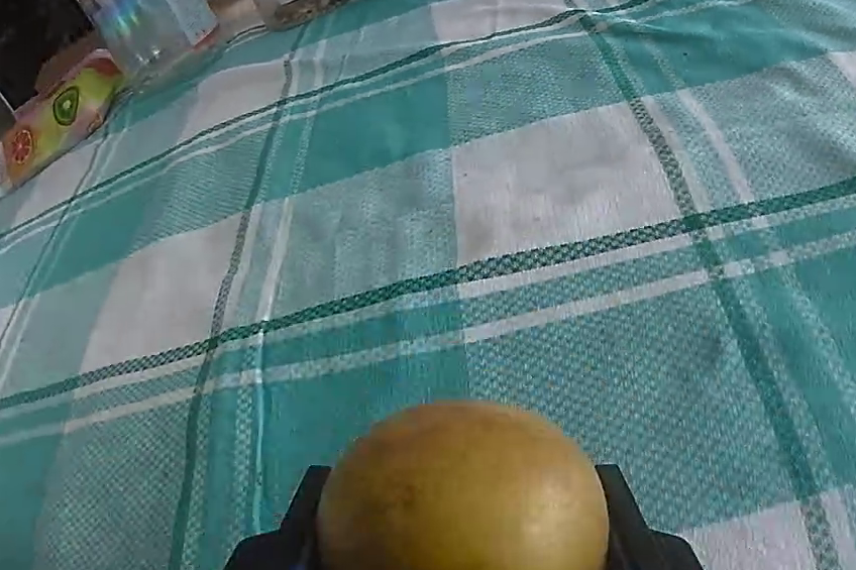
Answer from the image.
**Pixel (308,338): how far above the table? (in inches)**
About 0.0 inches

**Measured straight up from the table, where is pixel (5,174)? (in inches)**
About 0.7 inches

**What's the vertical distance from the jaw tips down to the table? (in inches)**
About 1.0 inches

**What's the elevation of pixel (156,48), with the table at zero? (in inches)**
About 1.3 inches

